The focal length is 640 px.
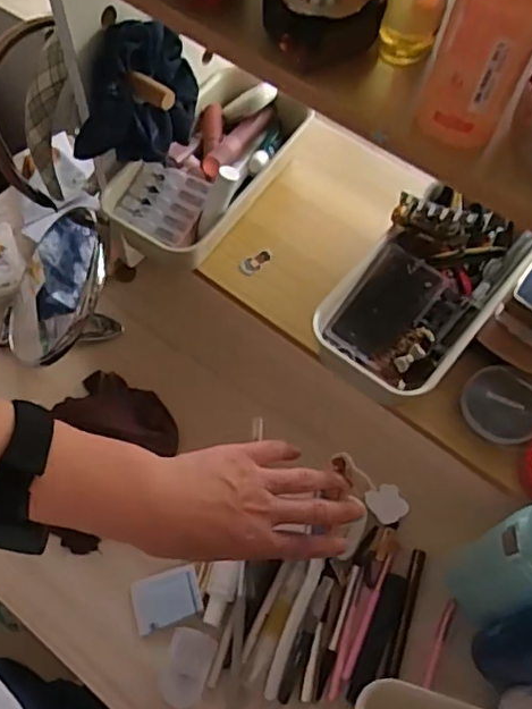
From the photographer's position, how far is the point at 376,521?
54.3 cm

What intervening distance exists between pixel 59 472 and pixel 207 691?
0.251 meters

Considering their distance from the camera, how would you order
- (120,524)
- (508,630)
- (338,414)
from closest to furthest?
(120,524), (508,630), (338,414)

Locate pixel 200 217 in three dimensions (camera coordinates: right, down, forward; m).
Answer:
(-0.056, -0.110, 0.524)

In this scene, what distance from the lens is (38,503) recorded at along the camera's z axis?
33.3 cm

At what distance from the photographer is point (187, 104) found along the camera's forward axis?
20.46 inches

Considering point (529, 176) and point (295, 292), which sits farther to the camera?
point (295, 292)

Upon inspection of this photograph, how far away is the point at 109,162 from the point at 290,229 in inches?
6.56

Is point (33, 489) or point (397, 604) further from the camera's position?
point (397, 604)

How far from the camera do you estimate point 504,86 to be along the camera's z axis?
28.2cm

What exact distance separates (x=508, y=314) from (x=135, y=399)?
31.8 centimetres

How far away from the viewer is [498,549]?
494 millimetres

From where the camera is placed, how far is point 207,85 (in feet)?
1.928

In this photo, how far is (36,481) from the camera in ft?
1.072

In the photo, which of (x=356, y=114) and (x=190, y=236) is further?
(x=190, y=236)

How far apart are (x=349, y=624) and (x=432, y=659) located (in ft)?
0.222

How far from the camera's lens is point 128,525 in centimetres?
36.1

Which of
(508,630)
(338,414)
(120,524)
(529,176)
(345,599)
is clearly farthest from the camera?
(338,414)

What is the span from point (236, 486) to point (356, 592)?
18.2cm

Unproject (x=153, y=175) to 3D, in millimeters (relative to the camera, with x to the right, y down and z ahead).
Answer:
(-98, -150, 542)

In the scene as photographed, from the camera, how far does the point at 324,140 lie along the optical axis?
25.43 inches

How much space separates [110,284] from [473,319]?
35.5 cm

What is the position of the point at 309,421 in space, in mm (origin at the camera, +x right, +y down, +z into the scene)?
(39, 68, 632)
